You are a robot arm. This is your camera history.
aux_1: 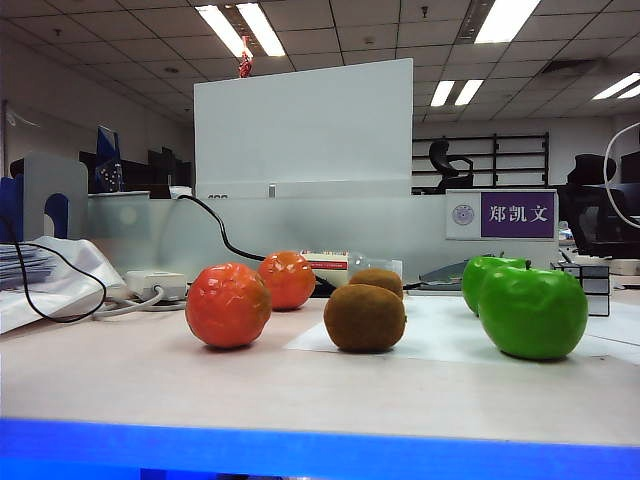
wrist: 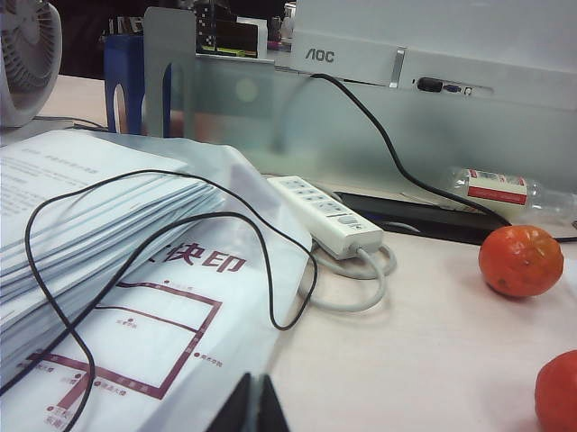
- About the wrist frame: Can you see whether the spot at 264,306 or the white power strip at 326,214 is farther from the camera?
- The white power strip at 326,214
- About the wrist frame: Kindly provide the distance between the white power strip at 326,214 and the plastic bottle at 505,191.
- 28.7cm
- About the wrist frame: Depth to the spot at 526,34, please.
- 68.4cm
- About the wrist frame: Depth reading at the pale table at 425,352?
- 35.0cm
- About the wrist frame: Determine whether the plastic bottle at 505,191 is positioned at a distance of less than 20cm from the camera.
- No
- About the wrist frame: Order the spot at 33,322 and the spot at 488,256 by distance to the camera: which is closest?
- The spot at 33,322
